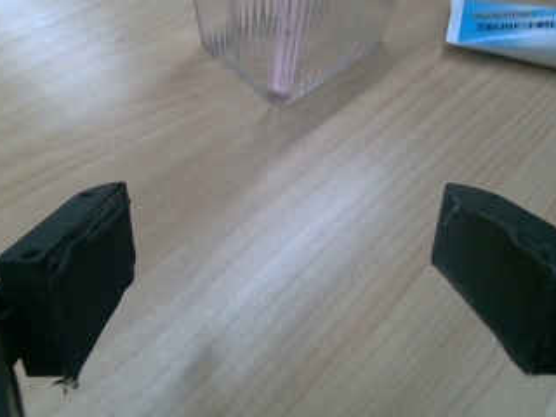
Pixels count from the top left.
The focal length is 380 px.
1. How far away does the point at (23,122) sit from the point where this was shot?
20.7 cm
2. Quick sanity check: the point at (136,214) more than 50 cm out from the camera?
no
3. Calculate the distance from the point at (282,369) to the point at (160,65).
19.3 cm
4. Estimate the camera's range to the point at (160,65).
23.6 cm
5. The point at (282,369) — depth?
15.4 cm
6. The point at (165,110): more than 14 cm from the lens or not?
yes
7. Which of these two is further from the camera: the point at (33,176), the point at (377,388)?
the point at (33,176)
